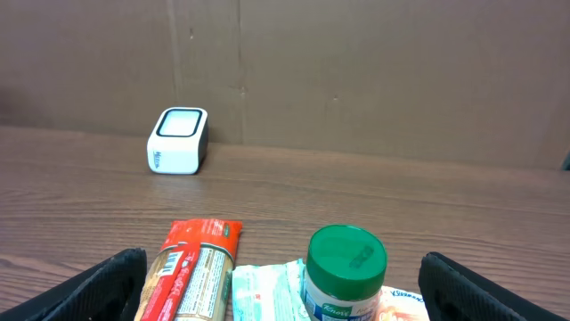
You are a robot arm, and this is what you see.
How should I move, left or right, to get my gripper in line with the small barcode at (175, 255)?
left
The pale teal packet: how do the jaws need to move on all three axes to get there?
17 millimetres left, 154 millimetres down and 130 millimetres forward
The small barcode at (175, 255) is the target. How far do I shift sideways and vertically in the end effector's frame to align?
109 millimetres left and 136 millimetres down
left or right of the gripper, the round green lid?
right
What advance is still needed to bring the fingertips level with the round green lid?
107 millimetres
